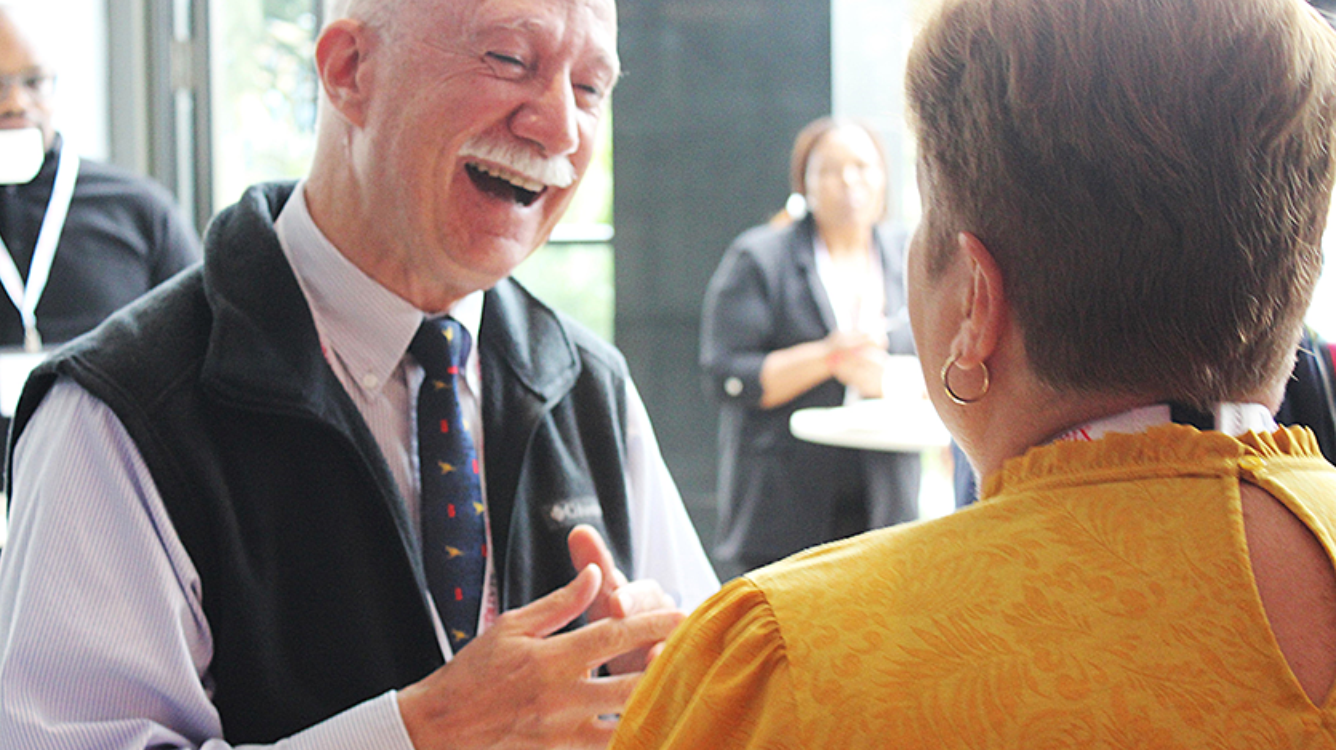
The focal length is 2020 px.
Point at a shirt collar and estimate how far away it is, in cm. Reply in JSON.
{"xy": [359, 304], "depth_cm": 147.3}
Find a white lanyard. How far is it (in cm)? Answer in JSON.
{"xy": [1160, 416], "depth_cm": 100.9}
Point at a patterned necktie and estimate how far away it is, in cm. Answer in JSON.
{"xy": [450, 482], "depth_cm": 144.8}
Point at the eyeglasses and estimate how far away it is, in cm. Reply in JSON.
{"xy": [2, 85], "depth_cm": 262.5}
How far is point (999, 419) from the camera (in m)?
1.043
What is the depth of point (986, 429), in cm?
105.0
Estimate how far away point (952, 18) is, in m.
1.038
